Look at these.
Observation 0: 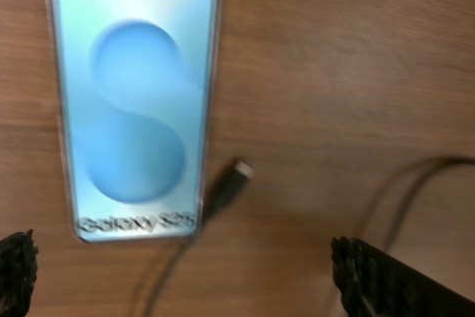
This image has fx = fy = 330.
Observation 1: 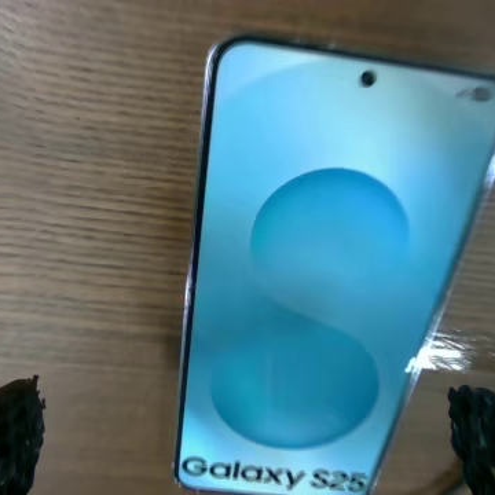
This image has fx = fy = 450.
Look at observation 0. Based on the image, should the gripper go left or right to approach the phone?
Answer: Left
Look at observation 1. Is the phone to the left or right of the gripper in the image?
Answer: Right
